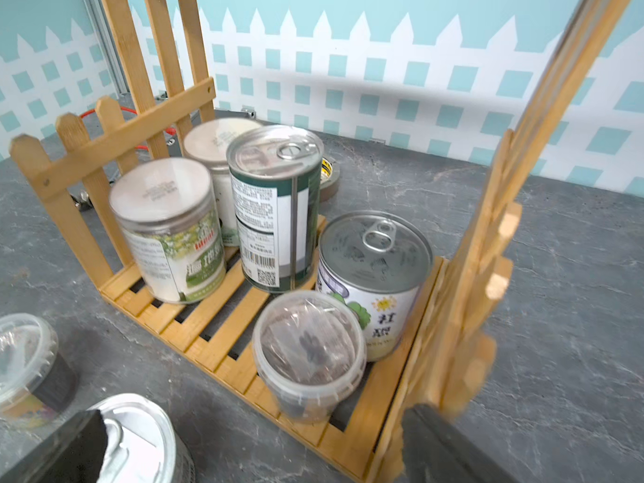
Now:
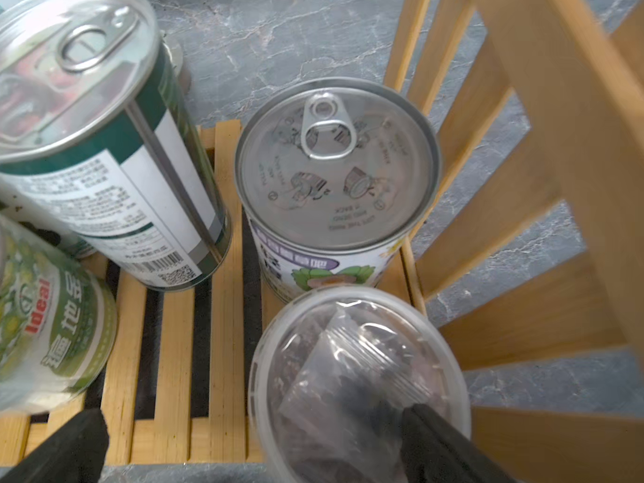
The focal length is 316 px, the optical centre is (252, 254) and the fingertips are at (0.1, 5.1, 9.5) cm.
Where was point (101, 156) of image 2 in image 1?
[272, 189]
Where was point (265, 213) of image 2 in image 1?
[326, 253]
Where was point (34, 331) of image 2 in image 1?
[196, 248]
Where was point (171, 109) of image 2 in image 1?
[310, 189]
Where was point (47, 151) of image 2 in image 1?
[256, 177]
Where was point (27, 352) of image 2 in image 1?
[188, 254]
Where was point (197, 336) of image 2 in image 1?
[254, 319]
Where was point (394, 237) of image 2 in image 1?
[382, 295]
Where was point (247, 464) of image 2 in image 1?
[241, 399]
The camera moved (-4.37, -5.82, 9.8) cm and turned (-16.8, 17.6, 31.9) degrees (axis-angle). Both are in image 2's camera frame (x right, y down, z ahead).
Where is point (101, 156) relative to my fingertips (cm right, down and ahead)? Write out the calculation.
Match in image 1: (272, 189)
Lens distortion: small
Without the rotation = (272, 189) rotated by (16.8, -17.6, -31.9) degrees = (102, 110)
Shift in y = 110 - 156 = -46 px
Pixels from centre = 110 - 254 = -144 px
Depth = (focal length * move down - pixels from centre * move ahead) / shift = (316 * (-5.82) - (-144) * 9.8) / (-46) = (-1839.12 - (-1411.2)) / (-46) = -427.92 / (-46) = 9.3 cm
Right of the camera ~ -4.5 cm
Down from the camera ~ -2.7 cm
From the fingertips = (right, down, depth) - fingertips = (-4.5, -2.7, 9.3) - (0.1, 5.1, 9.5) = (-4.6, -7.8, -0.2) cm
Between the fingers? no
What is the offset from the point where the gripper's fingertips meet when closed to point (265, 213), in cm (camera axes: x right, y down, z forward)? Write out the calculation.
Match in image 1: (326, 253)
Lens distortion: small
Without the rotation = (326, 253) rotated by (16.8, -17.6, -31.9) degrees = (195, 149)
Shift in x = 195 - 265 = -70 px
Pixels from centre = 195 - 252 = -57 px
Depth = (focal length * move right - pixels from centre * move ahead) / shift = (316 * (-4.37) - (-57) * 9.8) / (-70) = (-1380.92 - (-558.6)) / (-70) = -822.32 / (-70) = 11.7 cm
Right of the camera = (x - centre x) * depth / focal length = (265 - 252) * 11.7 / 316 = 0.5 cm
Down from the camera = (y - centre y) * depth / focal length = (213 - 254) * 11.7 / 316 = -1.5 cm
From the fingertips = (right, down, depth) - fingertips = (0.5, -1.5, 11.7) - (0.1, 5.1, 9.5) = (0.4, -6.6, 2.2) cm
Between the fingers? no
